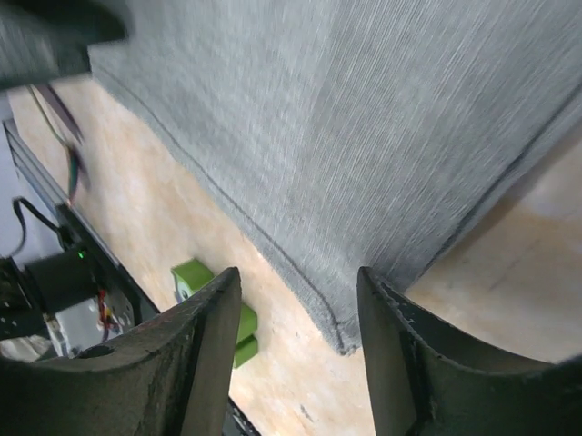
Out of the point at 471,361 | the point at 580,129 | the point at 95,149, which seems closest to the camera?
the point at 471,361

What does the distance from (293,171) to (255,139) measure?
2.6 cm

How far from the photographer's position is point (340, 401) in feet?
0.68

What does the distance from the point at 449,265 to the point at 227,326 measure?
7.6cm

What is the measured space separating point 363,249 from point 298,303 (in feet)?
0.22

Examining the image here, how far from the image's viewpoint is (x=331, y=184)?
0.15 metres

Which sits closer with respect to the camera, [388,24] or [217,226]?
[388,24]

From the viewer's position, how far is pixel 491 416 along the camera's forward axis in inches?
1.89

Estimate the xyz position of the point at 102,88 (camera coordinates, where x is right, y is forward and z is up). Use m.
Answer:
(-0.140, 0.298, 0.097)

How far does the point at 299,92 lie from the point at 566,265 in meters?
0.11

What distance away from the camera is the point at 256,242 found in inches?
8.05

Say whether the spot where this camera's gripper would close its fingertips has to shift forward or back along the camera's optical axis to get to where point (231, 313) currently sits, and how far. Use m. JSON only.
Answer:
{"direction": "back", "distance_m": 0.026}

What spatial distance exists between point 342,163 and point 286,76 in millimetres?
42

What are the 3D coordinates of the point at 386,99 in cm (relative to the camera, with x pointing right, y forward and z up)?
(3.1, 12.7, 3.9)

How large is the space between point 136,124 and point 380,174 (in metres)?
0.20

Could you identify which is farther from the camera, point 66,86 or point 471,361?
point 66,86

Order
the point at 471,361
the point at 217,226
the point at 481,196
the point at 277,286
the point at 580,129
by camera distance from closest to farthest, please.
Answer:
1. the point at 471,361
2. the point at 580,129
3. the point at 481,196
4. the point at 277,286
5. the point at 217,226

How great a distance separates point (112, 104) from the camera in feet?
0.96

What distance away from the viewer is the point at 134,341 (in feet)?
0.26

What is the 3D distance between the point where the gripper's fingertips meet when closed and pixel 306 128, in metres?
0.06

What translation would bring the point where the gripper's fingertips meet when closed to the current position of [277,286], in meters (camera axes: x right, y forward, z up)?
(-0.010, 0.065, -0.016)

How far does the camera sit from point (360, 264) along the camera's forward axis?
0.15 m

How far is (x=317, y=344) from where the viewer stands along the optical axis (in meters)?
0.20

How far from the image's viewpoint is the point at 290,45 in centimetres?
15.0

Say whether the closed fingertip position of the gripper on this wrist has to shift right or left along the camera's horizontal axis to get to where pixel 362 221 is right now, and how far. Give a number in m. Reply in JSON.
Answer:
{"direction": "right", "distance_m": 0.024}

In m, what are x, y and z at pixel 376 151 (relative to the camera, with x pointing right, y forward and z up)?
(0.030, 0.136, 0.023)
